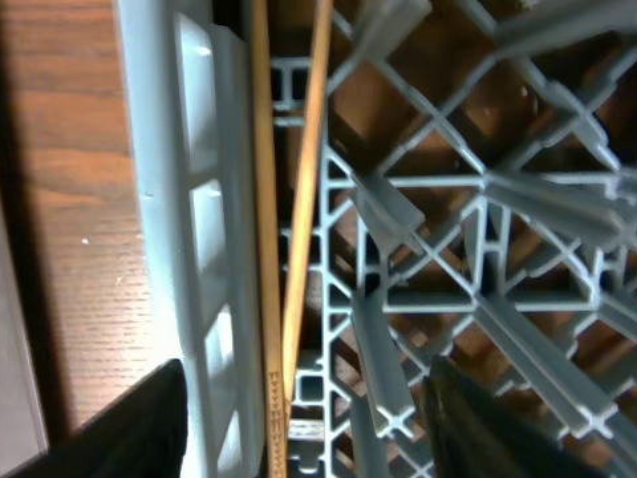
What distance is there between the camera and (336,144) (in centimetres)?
18.5

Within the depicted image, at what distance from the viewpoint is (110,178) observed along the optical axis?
0.624 feet

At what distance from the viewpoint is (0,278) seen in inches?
7.82

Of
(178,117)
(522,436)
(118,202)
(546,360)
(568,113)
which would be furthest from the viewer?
(118,202)

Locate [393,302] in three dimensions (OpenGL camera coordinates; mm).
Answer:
(32, -27, -190)

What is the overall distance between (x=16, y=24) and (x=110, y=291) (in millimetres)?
122

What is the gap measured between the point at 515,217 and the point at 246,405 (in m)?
0.132

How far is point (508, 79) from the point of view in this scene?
0.586ft

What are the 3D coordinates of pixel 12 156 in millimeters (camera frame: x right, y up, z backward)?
(-138, 38, -187)

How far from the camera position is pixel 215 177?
12.3cm

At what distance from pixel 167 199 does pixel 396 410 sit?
7.8cm

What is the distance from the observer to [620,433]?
0.184 m

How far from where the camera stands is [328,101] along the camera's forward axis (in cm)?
17.9

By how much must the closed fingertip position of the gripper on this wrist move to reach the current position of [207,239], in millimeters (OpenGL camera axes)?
(-26, 34, -24)

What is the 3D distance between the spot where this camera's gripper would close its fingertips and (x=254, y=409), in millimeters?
82

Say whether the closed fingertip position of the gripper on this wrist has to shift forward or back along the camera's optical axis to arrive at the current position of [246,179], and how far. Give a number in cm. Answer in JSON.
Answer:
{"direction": "forward", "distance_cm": 6.0}

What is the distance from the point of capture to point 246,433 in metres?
0.155

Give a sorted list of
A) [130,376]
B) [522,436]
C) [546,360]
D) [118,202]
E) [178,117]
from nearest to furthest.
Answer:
[522,436] < [178,117] < [546,360] < [118,202] < [130,376]

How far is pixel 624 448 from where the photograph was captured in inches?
7.04

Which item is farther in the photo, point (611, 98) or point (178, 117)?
point (611, 98)

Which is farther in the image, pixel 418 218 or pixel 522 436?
pixel 418 218

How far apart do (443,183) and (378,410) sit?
0.095 m

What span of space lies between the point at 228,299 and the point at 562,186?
0.107m

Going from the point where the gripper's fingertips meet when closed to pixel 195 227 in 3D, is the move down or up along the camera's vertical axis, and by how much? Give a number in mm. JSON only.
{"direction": "up", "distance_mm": 37}

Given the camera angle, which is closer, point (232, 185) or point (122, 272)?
point (232, 185)

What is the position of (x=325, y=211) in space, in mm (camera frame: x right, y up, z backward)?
(3, 11, -178)

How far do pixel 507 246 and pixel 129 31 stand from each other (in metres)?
0.162
